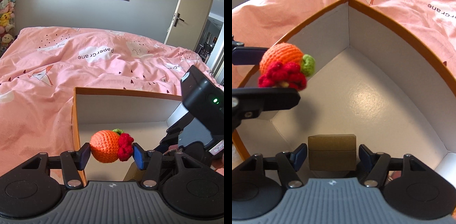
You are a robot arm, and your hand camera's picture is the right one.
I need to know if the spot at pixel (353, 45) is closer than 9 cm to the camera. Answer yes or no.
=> No
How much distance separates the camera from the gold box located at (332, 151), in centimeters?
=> Around 12.6 cm
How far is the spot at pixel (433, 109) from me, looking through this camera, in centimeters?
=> Around 16.1 cm
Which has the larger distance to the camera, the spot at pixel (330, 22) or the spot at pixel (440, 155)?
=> The spot at pixel (440, 155)
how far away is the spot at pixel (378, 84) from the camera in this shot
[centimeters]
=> Around 21.3 cm
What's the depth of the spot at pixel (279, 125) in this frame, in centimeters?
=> Around 21.2 cm
